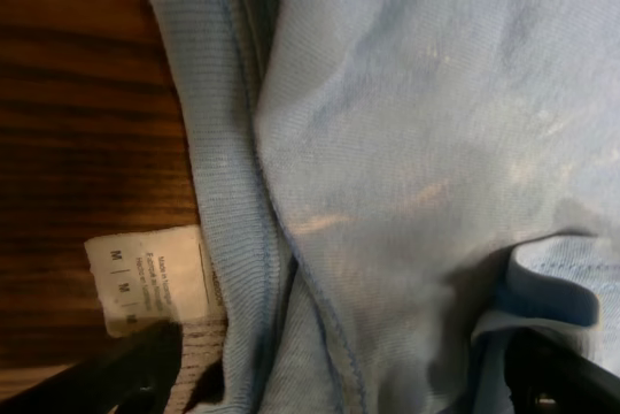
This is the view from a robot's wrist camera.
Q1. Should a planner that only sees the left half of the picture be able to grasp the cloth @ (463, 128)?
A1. No.

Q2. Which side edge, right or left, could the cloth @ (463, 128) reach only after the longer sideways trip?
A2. Left.

